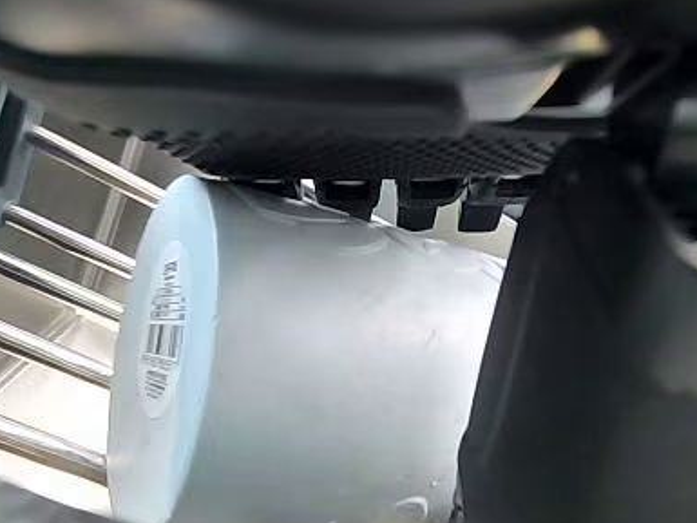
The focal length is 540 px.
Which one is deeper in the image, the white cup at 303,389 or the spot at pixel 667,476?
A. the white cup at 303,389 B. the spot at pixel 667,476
A
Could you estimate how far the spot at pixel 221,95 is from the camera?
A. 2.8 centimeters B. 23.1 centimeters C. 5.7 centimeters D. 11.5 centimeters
C
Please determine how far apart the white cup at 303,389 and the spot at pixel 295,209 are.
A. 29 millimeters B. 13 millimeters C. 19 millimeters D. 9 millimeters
A
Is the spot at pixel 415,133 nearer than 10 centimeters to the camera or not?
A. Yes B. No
A
